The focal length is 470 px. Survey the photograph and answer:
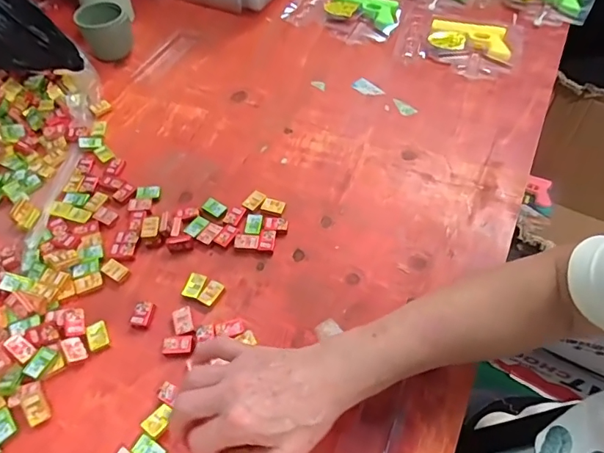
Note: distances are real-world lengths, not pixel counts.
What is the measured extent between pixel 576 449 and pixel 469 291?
0.132 m

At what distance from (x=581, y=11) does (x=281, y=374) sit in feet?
2.359

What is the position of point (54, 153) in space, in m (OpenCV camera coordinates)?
(-0.299, -0.089, 0.591)

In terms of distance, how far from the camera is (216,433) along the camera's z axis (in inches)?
13.31

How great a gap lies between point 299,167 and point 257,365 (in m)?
0.281

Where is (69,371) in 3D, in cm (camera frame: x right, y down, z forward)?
(-20.8, 13.1, 43.4)

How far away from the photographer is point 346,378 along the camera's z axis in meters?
0.345

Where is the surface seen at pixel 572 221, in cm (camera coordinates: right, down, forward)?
(59.0, -1.1, 100.0)

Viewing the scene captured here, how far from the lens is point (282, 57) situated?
0.697 m

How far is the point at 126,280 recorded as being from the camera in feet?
1.603

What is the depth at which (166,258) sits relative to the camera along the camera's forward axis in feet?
1.654

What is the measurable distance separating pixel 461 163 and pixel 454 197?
5.7cm

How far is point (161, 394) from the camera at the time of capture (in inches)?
16.24

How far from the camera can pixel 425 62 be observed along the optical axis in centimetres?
66.8

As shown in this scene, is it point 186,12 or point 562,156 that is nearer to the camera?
point 186,12

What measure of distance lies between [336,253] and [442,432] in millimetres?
198

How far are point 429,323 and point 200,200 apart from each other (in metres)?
0.302

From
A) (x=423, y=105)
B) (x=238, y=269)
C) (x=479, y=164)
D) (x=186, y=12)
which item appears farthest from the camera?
(x=186, y=12)

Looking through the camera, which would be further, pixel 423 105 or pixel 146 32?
pixel 146 32

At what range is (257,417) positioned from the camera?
332mm

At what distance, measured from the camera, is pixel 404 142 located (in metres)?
0.588

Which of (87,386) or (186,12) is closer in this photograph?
(87,386)

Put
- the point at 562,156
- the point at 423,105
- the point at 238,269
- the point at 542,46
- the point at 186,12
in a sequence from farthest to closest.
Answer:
the point at 562,156
the point at 186,12
the point at 542,46
the point at 423,105
the point at 238,269
